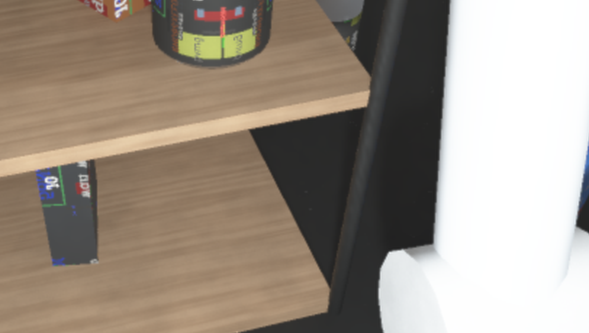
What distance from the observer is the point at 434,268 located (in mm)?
411

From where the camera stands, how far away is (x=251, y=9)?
1.597 feet

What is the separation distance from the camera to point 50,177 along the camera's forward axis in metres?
0.58

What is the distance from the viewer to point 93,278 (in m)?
0.64

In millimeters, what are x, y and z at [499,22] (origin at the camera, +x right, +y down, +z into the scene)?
(80, -57, 353)

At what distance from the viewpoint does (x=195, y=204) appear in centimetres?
70.6

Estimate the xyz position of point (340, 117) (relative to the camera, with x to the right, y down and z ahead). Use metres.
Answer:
(0.042, -0.046, 0.823)

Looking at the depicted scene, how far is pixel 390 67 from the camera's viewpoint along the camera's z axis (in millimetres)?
491

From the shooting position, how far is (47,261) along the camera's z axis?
647 mm

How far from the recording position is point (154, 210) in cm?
69.7

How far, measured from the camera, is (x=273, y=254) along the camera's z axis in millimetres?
675
